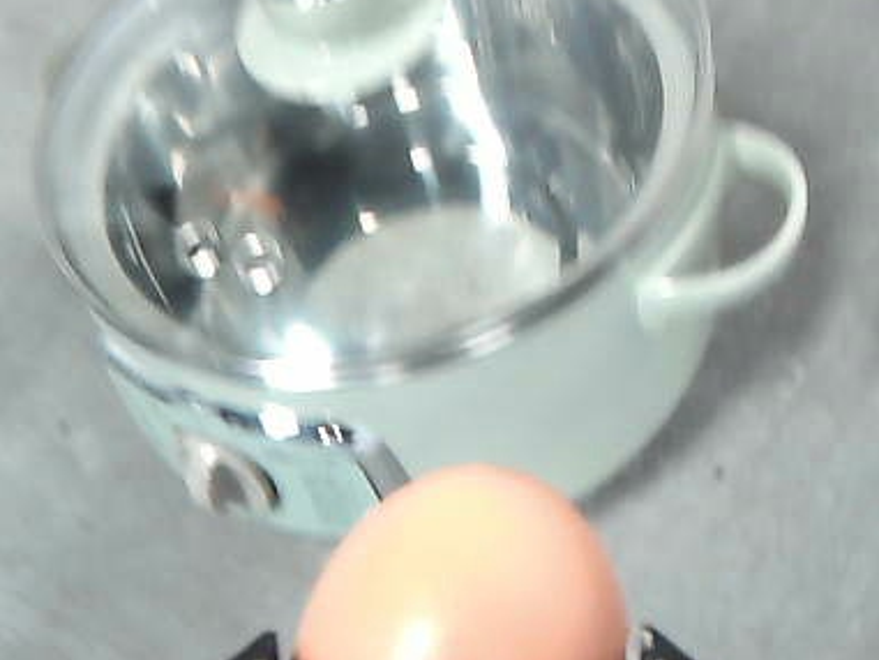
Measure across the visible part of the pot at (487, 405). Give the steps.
Real size ≈ 26.0 cm
Edge pixels: (44, 222), (806, 222)
Size in the image = 806 - 44 = 762 px
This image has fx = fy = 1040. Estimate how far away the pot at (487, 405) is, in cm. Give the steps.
Distance = focal length · real size / size in the image = 1040 · 26.0 / 762 = 35.5 cm
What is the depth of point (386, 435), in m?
0.328
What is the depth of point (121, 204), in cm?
40.1
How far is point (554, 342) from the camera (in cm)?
31.8
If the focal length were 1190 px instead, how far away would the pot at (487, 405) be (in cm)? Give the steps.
Distance = focal length · real size / size in the image = 1190 · 26.0 / 762 = 40.6 cm
